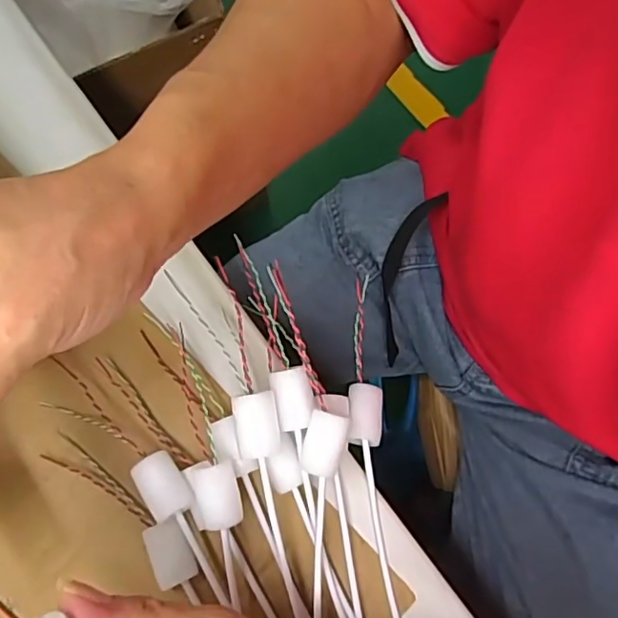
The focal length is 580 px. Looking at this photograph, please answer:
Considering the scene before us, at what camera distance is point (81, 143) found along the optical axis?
408 millimetres

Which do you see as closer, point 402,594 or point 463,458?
point 402,594

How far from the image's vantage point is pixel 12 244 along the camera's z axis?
175mm

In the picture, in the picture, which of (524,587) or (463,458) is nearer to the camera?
(524,587)

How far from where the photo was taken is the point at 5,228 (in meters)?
0.175

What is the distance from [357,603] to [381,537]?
0.119ft

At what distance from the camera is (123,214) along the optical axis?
0.638 feet

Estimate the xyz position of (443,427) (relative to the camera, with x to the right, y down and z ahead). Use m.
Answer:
(0.147, 0.129, 0.627)

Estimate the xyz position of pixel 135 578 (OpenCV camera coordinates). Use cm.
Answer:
(-9.7, 15.1, 32.4)

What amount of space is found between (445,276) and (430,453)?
0.855 ft

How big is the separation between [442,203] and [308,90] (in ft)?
0.736

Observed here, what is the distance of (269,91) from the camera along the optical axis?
0.257m

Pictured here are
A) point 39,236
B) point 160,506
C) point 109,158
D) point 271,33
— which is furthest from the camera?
point 160,506

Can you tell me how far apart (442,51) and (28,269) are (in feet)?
0.830

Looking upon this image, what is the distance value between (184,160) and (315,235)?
0.304m

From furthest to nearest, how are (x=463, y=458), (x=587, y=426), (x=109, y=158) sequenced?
(x=463, y=458), (x=587, y=426), (x=109, y=158)

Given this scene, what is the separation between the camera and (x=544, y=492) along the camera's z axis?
0.473 metres

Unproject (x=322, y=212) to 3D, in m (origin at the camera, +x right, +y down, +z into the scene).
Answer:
(0.013, -0.091, 0.540)

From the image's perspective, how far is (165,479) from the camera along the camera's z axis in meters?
0.303

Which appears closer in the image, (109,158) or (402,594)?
(109,158)

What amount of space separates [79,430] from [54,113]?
226 mm

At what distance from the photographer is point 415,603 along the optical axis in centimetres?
31.4

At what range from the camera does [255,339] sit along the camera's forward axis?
362mm
